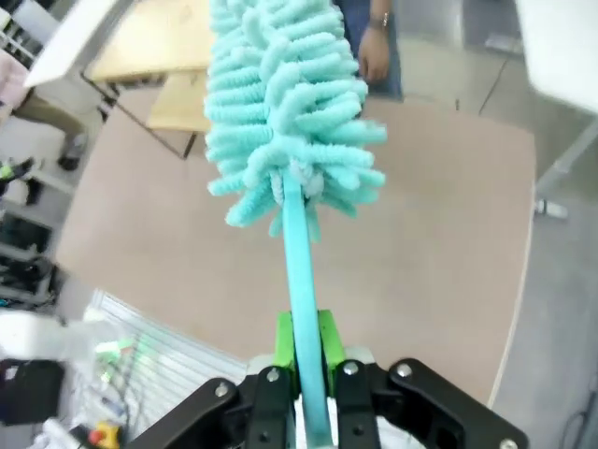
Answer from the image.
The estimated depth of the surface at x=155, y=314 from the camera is 745 mm.
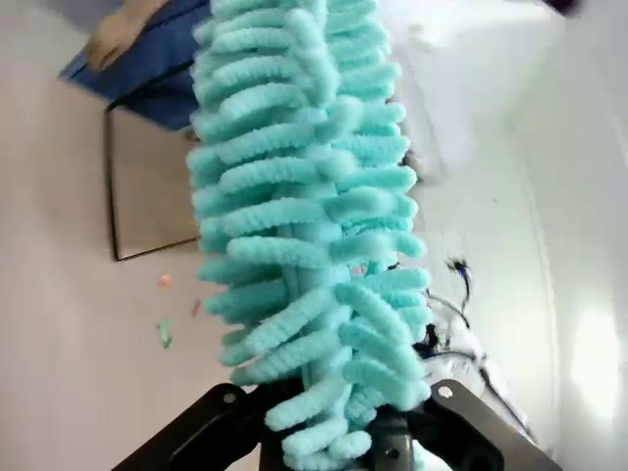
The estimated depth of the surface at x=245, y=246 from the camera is 91 mm.
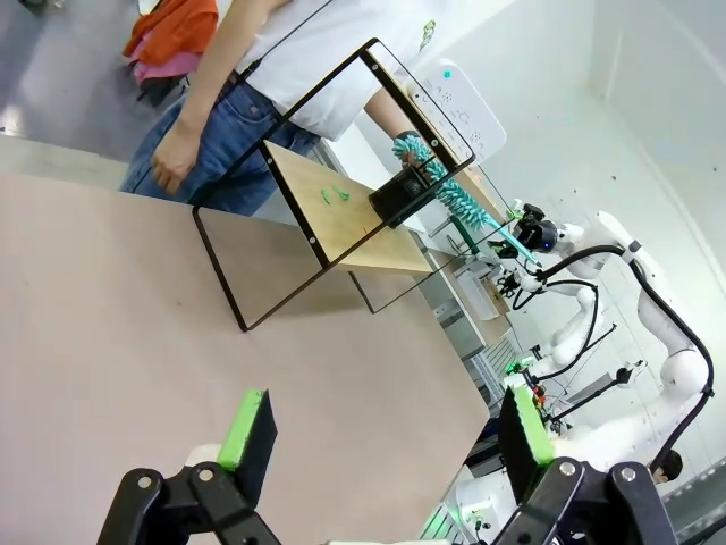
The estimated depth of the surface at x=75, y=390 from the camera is 302 mm.
